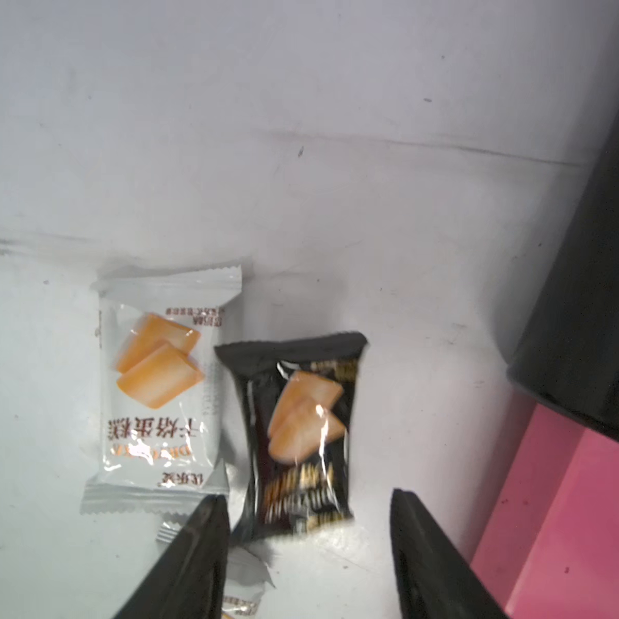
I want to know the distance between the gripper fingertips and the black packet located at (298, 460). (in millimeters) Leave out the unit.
19
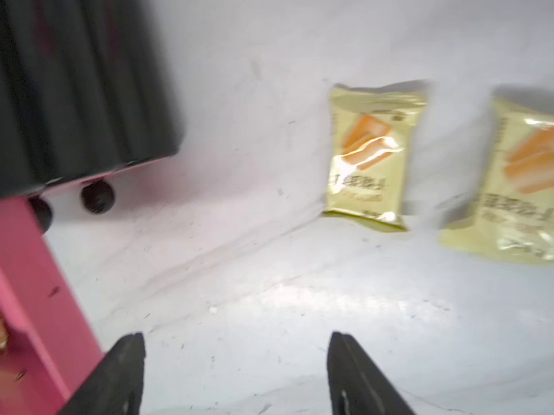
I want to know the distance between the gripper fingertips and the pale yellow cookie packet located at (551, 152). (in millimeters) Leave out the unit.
168
